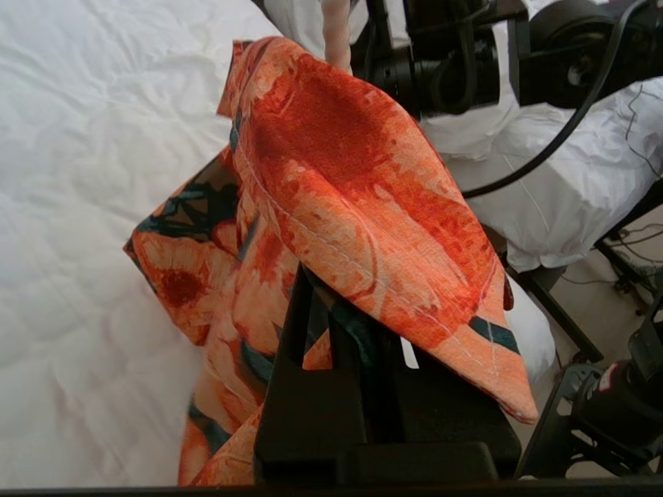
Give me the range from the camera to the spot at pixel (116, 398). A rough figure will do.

16 in

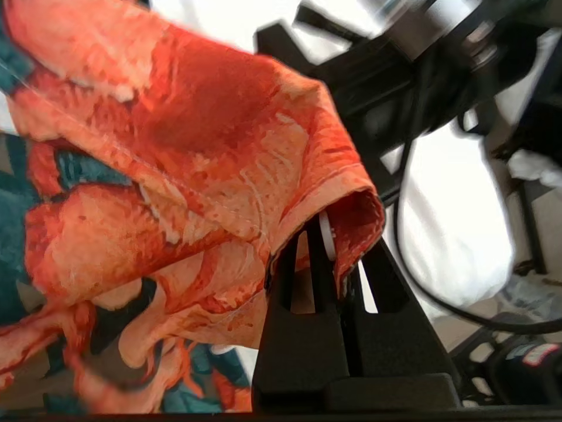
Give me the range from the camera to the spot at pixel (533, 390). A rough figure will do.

15 in

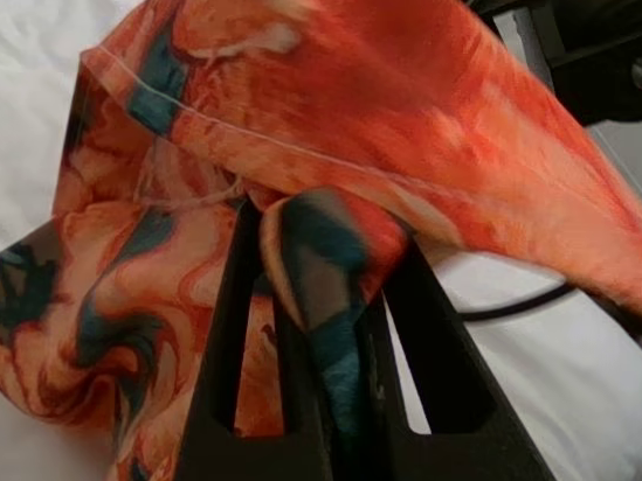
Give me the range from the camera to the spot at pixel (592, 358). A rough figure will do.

28 in

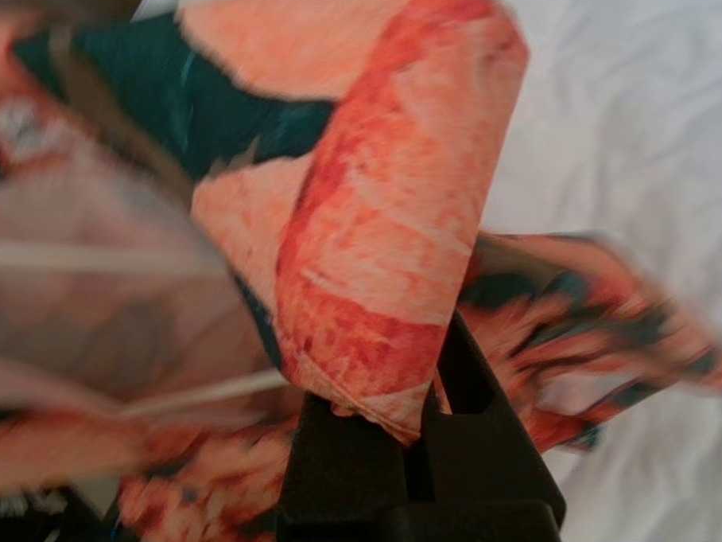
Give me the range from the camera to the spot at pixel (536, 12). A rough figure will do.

17 in

